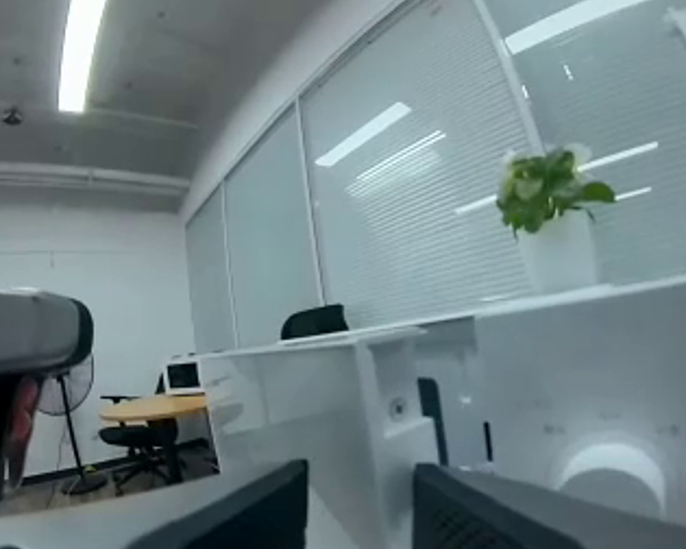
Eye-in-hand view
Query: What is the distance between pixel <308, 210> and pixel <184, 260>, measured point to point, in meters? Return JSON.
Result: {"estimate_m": 2.21}
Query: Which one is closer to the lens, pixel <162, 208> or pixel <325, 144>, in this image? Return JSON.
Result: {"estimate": "pixel <325, 144>"}
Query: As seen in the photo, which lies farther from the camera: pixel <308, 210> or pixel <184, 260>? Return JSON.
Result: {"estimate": "pixel <184, 260>"}
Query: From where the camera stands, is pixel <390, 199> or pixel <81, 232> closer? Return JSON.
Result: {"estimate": "pixel <390, 199>"}
